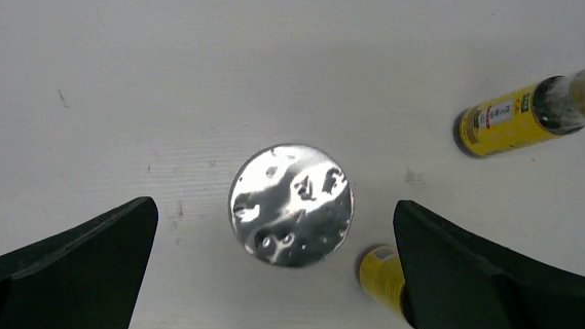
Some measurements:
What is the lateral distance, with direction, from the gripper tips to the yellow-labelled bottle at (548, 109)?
160 millimetres to the right.
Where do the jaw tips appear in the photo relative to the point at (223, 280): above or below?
Above.
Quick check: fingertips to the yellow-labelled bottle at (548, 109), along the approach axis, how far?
94 millimetres.
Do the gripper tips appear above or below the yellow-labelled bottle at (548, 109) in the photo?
Below.
